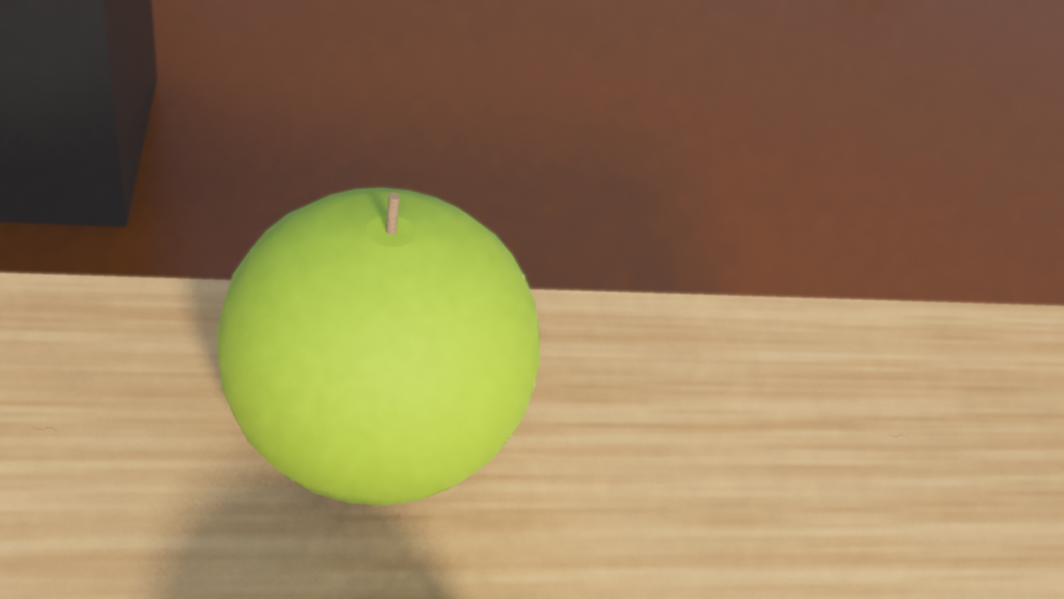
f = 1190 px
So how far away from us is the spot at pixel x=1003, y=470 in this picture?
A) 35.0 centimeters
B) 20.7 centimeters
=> A) 35.0 centimeters
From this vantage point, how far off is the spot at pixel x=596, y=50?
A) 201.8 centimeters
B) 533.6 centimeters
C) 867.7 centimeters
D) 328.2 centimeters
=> A) 201.8 centimeters
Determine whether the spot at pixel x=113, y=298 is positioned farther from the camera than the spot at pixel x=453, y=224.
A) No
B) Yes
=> B) Yes
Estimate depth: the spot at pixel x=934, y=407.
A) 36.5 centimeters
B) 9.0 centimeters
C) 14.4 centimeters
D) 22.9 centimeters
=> A) 36.5 centimeters
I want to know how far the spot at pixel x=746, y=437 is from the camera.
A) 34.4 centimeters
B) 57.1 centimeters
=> A) 34.4 centimeters
